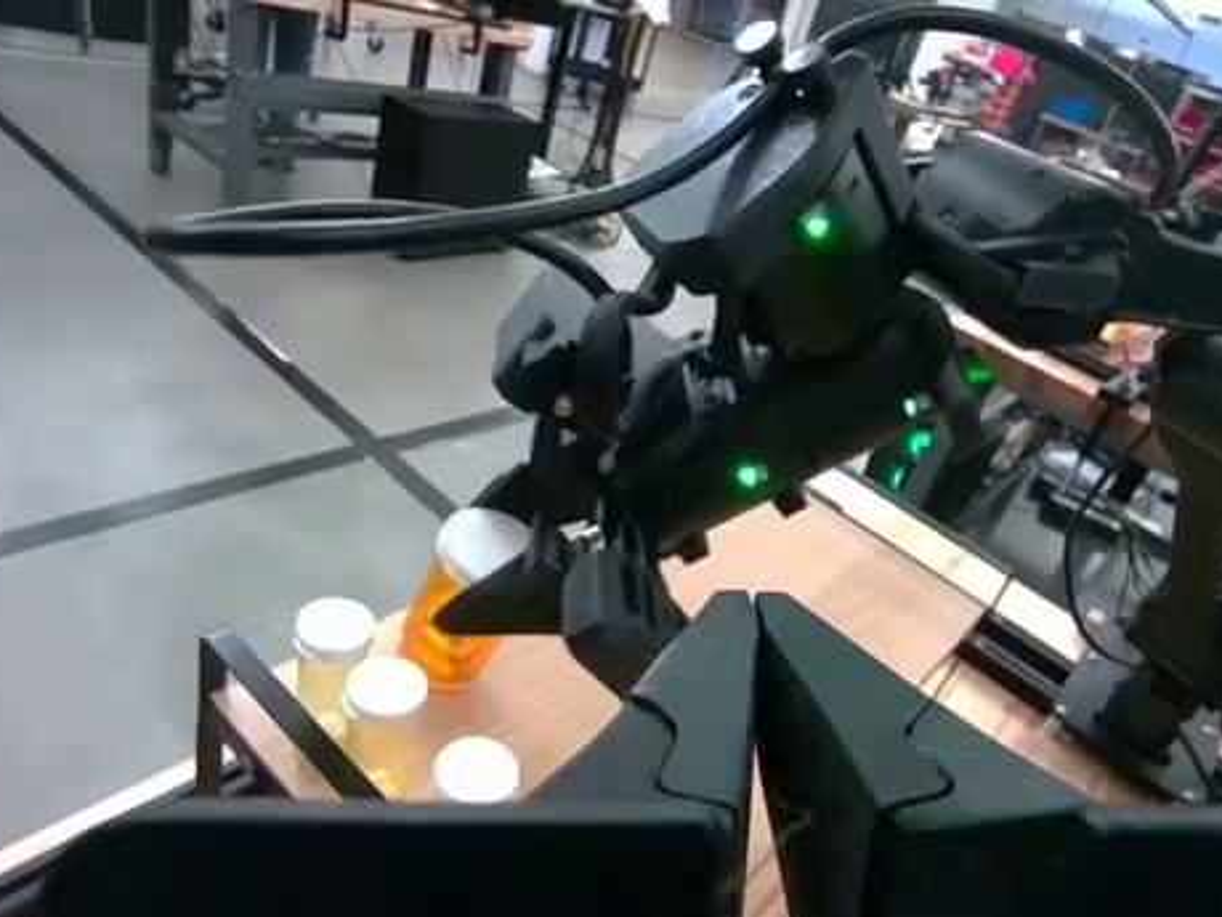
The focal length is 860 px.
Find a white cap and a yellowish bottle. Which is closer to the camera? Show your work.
White cap: pixel (474, 761), depth ≈ 27.4 cm
Yellowish bottle: pixel (330, 623), depth ≈ 30.7 cm
Comparison: 27.4 < 30.7
Closer: white cap
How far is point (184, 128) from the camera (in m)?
3.129
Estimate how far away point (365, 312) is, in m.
2.795
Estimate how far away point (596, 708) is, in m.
0.388
